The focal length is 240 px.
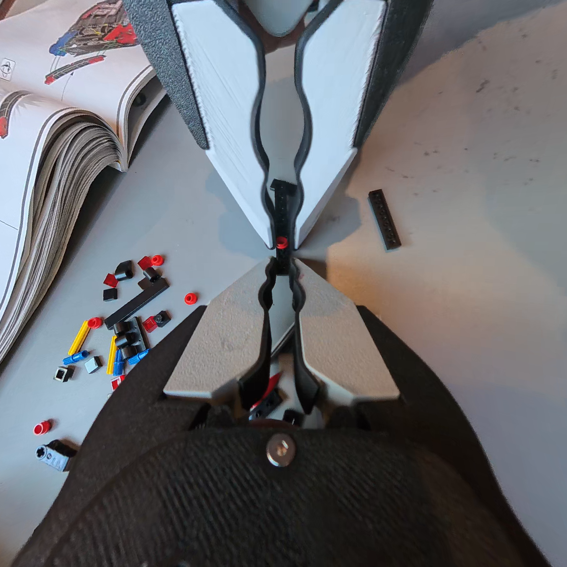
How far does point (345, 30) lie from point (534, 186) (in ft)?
0.50

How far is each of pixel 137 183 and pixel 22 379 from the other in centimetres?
15.7

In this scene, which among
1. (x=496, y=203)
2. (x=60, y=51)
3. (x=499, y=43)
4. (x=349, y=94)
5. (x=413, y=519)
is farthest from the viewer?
(x=60, y=51)

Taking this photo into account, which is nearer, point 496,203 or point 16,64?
point 496,203

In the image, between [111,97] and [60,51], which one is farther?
[60,51]

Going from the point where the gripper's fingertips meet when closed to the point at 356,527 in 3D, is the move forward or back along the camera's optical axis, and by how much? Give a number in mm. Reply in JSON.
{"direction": "back", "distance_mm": 112}

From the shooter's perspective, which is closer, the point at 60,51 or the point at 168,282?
the point at 168,282

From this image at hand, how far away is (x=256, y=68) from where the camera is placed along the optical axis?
8.2 cm

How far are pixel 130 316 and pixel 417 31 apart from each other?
19.6 cm

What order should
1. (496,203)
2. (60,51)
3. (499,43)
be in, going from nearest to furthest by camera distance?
1. (496,203)
2. (499,43)
3. (60,51)

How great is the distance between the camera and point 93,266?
0.17 meters

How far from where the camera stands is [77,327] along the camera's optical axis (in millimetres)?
163

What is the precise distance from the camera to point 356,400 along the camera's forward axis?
0.06 meters

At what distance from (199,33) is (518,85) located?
21.3 centimetres

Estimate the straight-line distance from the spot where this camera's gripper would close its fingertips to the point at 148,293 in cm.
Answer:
9.2

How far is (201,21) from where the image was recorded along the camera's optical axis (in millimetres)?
74

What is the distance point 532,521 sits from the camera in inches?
4.33

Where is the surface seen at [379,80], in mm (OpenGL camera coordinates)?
(34, 72, -84)

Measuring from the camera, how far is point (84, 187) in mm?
167

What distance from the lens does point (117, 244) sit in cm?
17.5

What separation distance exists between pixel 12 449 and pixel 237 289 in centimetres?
18.6

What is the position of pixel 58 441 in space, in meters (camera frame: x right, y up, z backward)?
(-0.137, -0.096, -0.145)

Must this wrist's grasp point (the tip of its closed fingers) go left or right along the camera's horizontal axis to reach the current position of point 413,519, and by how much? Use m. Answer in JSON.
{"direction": "right", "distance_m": 0.023}

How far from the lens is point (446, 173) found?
0.507 ft

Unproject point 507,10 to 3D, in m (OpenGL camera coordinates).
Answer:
(0.166, 0.202, -0.176)

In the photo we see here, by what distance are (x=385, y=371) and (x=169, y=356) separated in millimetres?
66

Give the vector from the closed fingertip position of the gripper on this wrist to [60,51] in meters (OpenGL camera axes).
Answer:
(-0.180, 0.172, -0.040)
